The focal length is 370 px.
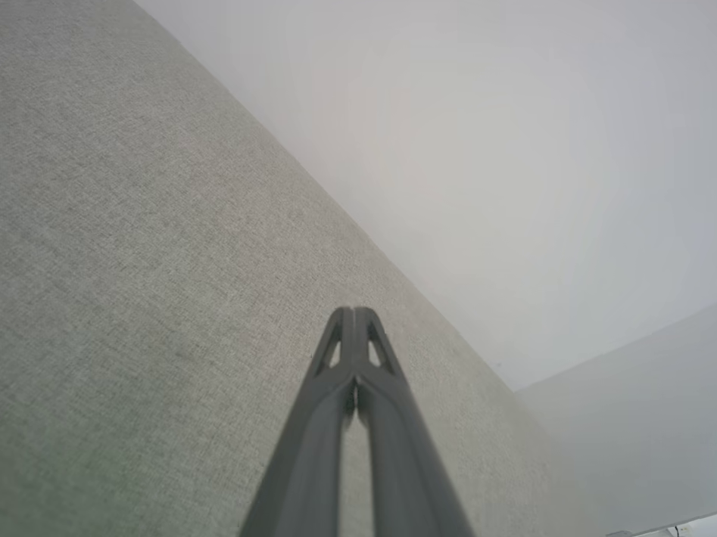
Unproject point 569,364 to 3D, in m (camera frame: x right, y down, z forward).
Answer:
(0.451, 0.205, 0.788)

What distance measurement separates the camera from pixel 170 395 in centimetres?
16.7

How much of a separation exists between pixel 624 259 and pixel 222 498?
0.710 meters

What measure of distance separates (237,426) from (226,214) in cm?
14.3

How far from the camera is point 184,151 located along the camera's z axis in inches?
10.36

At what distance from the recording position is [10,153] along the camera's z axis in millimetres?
168

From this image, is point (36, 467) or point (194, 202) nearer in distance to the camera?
point (36, 467)

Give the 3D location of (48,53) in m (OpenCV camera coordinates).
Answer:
(-0.196, -0.136, 0.220)

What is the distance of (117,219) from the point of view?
19.3 cm

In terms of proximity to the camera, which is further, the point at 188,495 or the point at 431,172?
the point at 431,172

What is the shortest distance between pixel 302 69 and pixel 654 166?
533 mm

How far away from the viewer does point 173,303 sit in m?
0.191

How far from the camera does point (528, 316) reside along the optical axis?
727mm

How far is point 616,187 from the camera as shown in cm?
55.7

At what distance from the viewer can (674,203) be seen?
1.824ft

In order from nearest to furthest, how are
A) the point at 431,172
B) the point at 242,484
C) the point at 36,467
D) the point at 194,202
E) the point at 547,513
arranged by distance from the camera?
the point at 36,467, the point at 242,484, the point at 194,202, the point at 547,513, the point at 431,172

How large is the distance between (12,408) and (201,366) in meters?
0.073

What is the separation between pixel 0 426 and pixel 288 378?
12.8cm

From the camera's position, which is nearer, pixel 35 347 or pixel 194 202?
pixel 35 347

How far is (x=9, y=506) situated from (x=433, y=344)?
1.138 ft

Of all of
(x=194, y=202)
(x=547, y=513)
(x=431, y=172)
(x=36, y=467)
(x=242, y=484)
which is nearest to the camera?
(x=36, y=467)

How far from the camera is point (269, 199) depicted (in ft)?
1.026

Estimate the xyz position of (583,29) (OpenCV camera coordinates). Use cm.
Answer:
(27.6, -29.4, 43.1)
